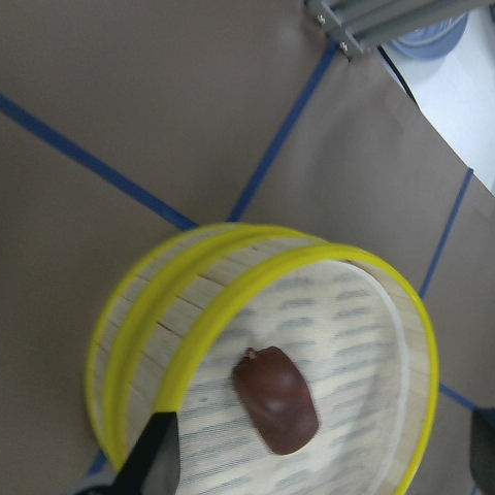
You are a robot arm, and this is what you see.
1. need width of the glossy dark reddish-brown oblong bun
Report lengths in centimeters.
Probably around 4.0 cm.
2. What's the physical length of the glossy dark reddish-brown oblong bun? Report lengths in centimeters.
Roughly 6.9 cm at its longest.
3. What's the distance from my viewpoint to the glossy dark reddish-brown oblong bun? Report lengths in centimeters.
I'd estimate 27.9 cm.
